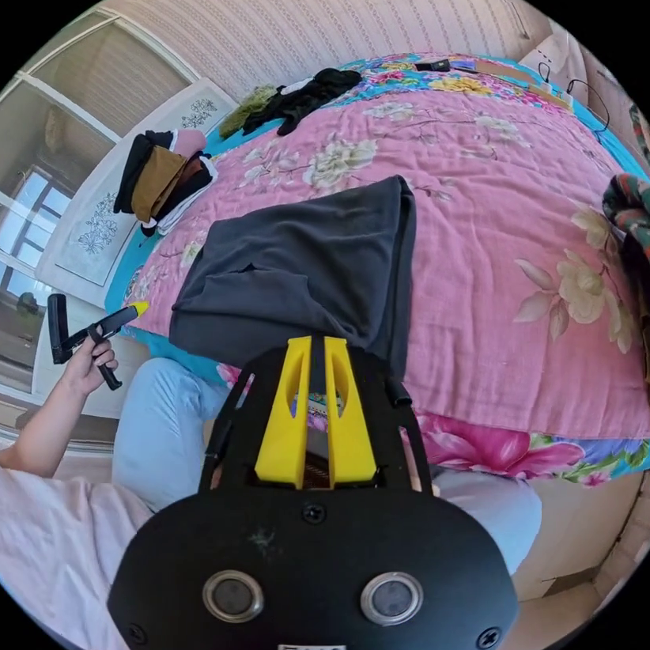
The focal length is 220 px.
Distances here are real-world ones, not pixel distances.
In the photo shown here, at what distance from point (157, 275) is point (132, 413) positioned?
39.3cm

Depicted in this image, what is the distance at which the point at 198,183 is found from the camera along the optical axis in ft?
1.895

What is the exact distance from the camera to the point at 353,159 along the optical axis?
13.98 inches

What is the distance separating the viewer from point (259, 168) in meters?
0.502

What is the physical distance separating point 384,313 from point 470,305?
0.289 ft

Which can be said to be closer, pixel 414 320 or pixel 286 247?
pixel 414 320

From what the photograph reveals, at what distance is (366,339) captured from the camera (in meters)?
0.212

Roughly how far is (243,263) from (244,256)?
0.015m

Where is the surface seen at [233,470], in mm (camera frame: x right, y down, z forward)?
(-27, 43, 53)

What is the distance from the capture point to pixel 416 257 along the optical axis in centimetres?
23.4

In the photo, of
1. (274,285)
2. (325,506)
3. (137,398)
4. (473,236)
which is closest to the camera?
(325,506)

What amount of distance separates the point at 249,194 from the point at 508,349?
57.0cm

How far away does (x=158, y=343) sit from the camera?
46.9 cm

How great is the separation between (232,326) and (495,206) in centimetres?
40.4

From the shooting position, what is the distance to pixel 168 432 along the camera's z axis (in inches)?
12.21

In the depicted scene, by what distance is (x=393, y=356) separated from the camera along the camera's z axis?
0.208 m

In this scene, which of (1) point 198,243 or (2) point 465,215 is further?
(1) point 198,243

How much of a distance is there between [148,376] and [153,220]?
1.613 ft

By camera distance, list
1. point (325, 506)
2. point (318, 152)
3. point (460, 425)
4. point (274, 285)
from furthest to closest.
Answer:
point (318, 152)
point (274, 285)
point (460, 425)
point (325, 506)

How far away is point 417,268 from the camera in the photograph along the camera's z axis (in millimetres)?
229

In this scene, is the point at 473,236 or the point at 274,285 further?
the point at 274,285

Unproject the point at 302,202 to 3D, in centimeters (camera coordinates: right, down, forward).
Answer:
(-3.6, -20.4, 34.0)

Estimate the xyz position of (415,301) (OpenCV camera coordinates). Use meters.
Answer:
(0.093, -0.025, 0.218)
